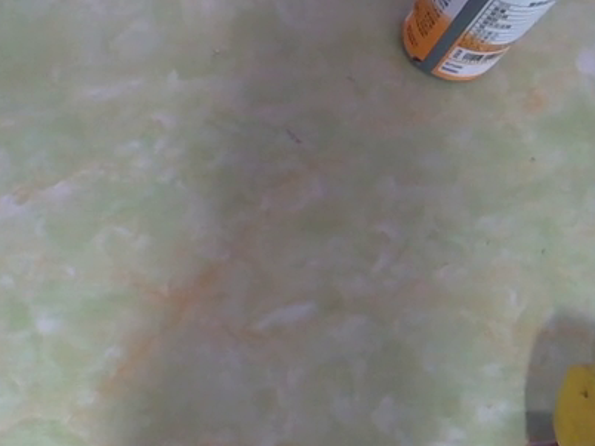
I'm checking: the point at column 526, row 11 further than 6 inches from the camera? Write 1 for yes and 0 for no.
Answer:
1
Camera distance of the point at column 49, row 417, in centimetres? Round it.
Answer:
approx. 25 centimetres
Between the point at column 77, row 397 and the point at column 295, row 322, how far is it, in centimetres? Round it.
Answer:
approx. 10 centimetres
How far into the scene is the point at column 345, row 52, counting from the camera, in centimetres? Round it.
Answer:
approx. 31 centimetres
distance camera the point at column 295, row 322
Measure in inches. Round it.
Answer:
approx. 11 inches
